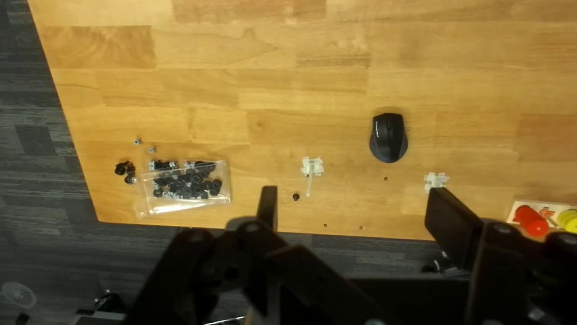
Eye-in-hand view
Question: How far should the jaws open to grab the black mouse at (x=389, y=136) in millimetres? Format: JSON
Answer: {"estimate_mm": 69}

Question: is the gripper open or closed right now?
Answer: the gripper is open.

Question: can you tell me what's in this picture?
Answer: a robot gripper is over a wooden table that has a black computer mouse, a clear container of small dark parts, some whitish pieces and a few colorful objects at the right edge.

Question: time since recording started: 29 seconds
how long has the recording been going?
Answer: it's been going for 29 seconds.

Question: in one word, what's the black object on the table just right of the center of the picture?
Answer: mouse

